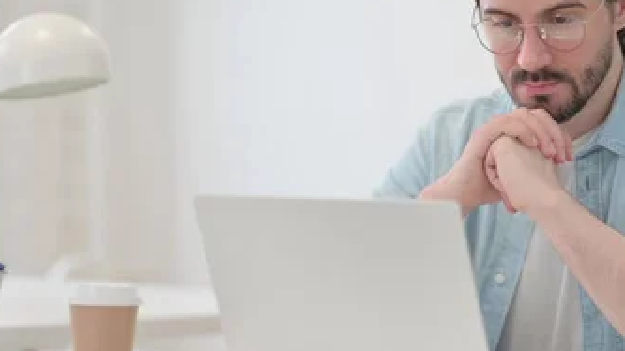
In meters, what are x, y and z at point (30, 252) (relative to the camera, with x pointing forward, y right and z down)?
(4.35, -0.74, 0.20)

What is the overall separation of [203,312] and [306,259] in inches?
36.3

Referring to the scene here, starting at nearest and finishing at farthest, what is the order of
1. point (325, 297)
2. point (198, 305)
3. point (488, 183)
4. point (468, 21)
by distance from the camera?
point (325, 297) → point (488, 183) → point (198, 305) → point (468, 21)

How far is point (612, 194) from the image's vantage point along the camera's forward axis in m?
1.91

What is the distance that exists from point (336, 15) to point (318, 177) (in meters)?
0.42

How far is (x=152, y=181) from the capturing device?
15.0 ft

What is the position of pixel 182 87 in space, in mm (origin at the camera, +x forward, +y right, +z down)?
(4545, -356, -242)

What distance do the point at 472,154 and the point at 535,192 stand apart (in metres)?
0.12

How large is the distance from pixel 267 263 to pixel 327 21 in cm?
288

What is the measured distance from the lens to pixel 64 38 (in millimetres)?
1669

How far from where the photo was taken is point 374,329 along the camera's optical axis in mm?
1449

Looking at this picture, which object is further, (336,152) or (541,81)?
(336,152)

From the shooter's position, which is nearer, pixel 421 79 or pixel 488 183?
pixel 488 183

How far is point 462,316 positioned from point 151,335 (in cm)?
90

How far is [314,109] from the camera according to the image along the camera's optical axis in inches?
171

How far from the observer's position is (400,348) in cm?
144

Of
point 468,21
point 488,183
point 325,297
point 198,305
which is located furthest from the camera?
point 468,21

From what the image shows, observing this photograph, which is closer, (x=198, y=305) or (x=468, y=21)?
(x=198, y=305)

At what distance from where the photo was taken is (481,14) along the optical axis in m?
1.92

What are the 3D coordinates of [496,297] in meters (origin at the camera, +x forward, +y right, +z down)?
(1.94, 0.22, 0.14)

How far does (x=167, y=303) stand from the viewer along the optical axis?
8.30ft

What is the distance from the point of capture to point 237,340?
1531 mm

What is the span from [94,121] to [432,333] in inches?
125
